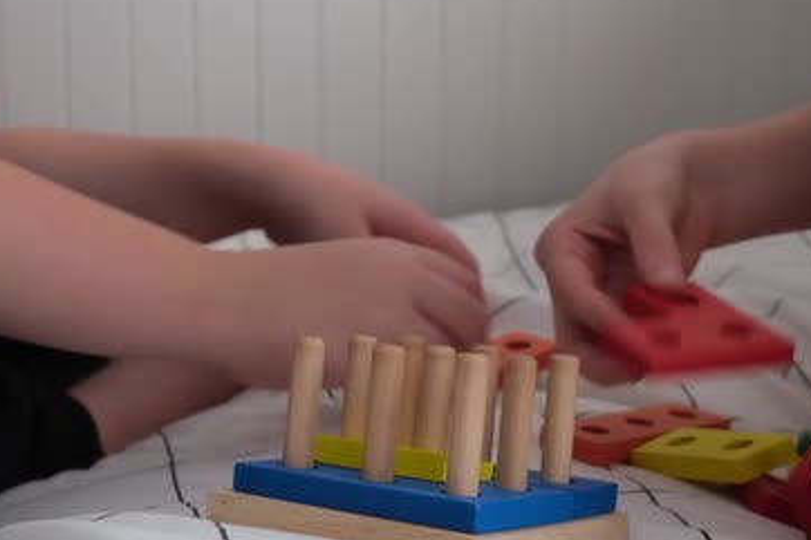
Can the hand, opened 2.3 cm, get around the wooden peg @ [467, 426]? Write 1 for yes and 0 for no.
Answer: 1
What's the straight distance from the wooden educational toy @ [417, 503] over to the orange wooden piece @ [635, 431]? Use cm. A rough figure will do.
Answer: about 26 cm
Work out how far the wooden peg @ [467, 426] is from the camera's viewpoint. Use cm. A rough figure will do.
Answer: about 103 cm
